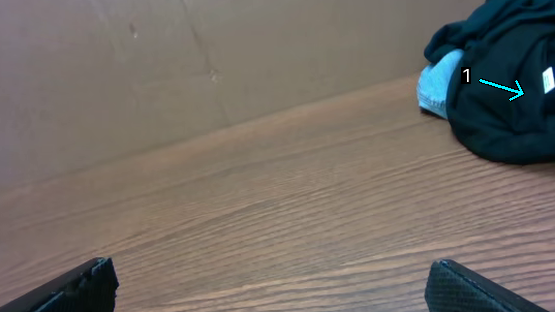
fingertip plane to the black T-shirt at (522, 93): 260 mm
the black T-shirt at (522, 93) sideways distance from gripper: 251 mm right
